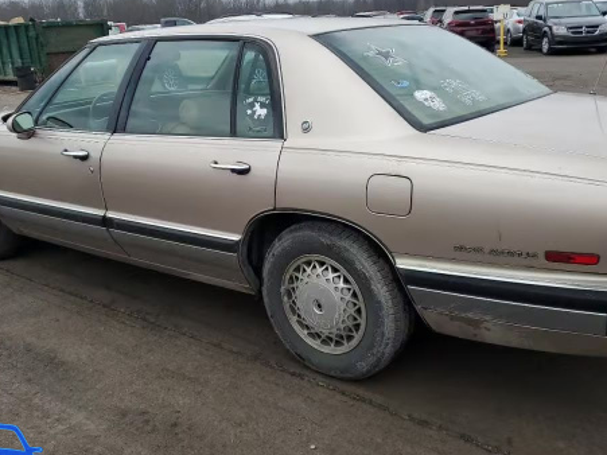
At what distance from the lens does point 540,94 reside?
11.8ft

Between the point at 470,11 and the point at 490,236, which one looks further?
the point at 470,11

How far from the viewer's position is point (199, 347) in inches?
141

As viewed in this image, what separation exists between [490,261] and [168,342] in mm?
1860

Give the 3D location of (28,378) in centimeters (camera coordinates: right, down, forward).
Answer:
(-132, 73, 336)

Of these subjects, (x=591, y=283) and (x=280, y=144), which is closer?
(x=591, y=283)

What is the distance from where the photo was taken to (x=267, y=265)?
3216 millimetres

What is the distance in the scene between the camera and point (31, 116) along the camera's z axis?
4198mm

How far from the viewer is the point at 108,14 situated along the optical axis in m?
78.2

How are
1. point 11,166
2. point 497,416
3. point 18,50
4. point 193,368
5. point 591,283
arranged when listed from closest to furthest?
point 591,283 < point 497,416 < point 193,368 < point 11,166 < point 18,50

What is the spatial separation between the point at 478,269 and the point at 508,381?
819 mm

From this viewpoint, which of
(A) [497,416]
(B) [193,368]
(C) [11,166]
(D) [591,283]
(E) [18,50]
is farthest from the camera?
(E) [18,50]

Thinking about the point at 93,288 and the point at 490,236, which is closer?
the point at 490,236

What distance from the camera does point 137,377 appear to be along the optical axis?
10.9 feet

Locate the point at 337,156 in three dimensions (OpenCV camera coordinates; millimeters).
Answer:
(138, -290, 2834)

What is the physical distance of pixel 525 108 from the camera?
128 inches

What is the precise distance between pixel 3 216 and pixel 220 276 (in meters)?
1.91

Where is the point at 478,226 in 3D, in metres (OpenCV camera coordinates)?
(0.64, 0.00, 2.51)

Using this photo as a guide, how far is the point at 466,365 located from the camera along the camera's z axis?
328 centimetres

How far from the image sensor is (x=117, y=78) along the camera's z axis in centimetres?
386

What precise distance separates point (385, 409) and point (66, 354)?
1.69m

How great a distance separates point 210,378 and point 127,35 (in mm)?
2021

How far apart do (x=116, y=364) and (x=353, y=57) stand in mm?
1883
